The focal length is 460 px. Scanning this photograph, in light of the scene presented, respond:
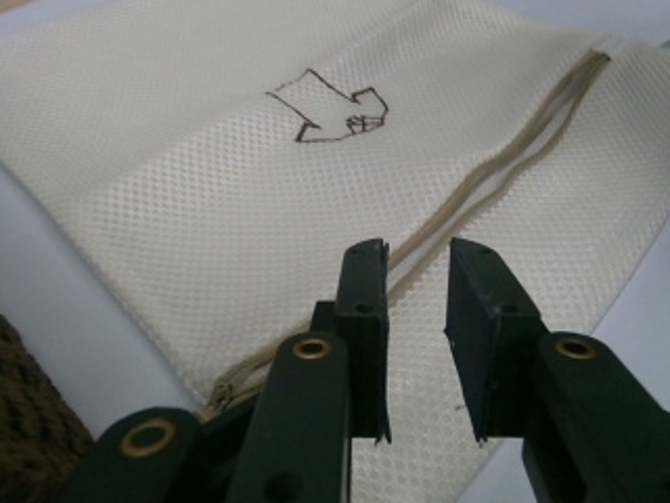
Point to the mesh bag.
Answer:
(218, 189)

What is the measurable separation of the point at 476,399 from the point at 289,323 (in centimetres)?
9.9

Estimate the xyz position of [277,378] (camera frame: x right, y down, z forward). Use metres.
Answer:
(-0.008, 0.018, 0.066)

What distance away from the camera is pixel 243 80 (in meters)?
0.274

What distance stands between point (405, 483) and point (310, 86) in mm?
206

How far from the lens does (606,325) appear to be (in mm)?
162

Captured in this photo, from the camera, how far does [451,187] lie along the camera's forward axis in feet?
0.672

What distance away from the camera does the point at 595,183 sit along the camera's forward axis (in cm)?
19.9

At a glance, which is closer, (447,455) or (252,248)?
(447,455)

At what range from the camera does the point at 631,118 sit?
21.4 cm

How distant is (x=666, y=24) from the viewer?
0.910ft

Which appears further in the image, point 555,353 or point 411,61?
point 411,61

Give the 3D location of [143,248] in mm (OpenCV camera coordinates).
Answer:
(-82, -1, 203)

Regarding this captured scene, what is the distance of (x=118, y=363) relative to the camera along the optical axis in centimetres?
17.5

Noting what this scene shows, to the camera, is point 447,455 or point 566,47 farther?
point 566,47

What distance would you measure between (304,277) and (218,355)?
43mm

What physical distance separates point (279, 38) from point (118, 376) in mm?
228

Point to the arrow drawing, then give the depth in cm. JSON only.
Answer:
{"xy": [331, 112], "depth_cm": 24.6}

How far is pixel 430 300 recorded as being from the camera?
0.574 ft
